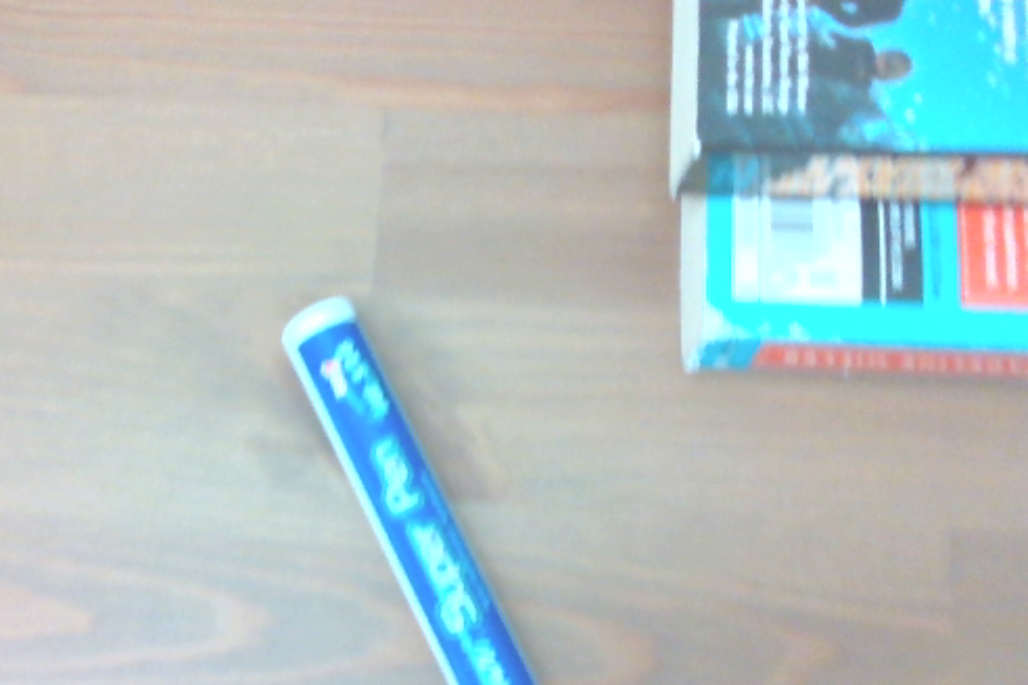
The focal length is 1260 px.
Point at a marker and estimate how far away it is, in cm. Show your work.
Location: (427, 567)
Edges: (431, 647), (500, 613)
Apparent span = √((500 − 431)² + (647 − 613)²) = 77 px
Actual span ≈ 1.6 cm
Depth = focal length × actual span ÷ apparent span = 1260 × 1.6 ÷ 77 = 26.2 cm
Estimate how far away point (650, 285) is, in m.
0.29
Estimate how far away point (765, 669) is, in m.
0.27
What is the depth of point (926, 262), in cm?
26.9
